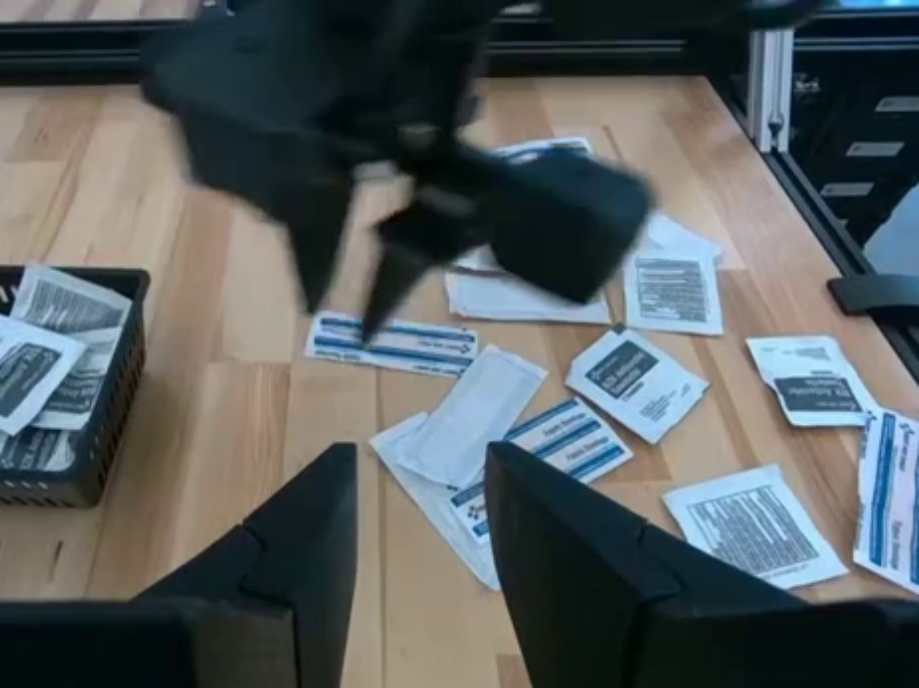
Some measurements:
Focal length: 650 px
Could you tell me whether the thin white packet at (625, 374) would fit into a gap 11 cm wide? Yes.
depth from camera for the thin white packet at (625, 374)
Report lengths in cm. 32.6
